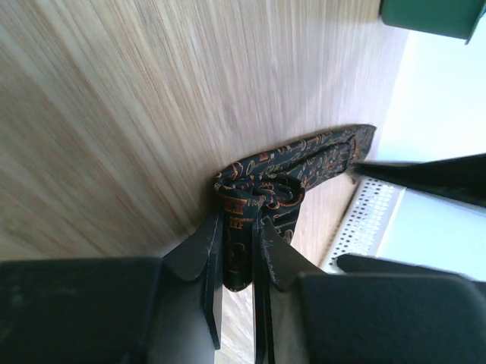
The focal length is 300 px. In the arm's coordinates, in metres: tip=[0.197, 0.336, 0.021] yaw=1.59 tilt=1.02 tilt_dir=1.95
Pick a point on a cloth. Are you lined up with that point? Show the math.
Cloth: at (263, 185)
Spot straight below the gripper: (220, 209)
Offset right in the image ≈ 0.016 m
Offset up in the image ≈ 0.013 m
Image right, in the arm's axes = (cos(yaw), sin(yaw)) = (cos(1.59), sin(1.59)) = (-0.019, 1.000)
Image up, in the arm's axes = (-sin(yaw), cos(yaw)) = (-1.000, -0.019)
Move = offset right · image right + offset up · image up = 0.016 · (-0.019, 1.000) + 0.013 · (-1.000, -0.019) = (-0.013, 0.016) m
New position = tip + move = (0.197, 0.336) + (-0.013, 0.016) = (0.184, 0.352) m
Distance to move = √((-0.013)² + 0.016²) = 0.021 m
Lined up (within 0.02 m)? 0.021 ≥ 0.02, so no
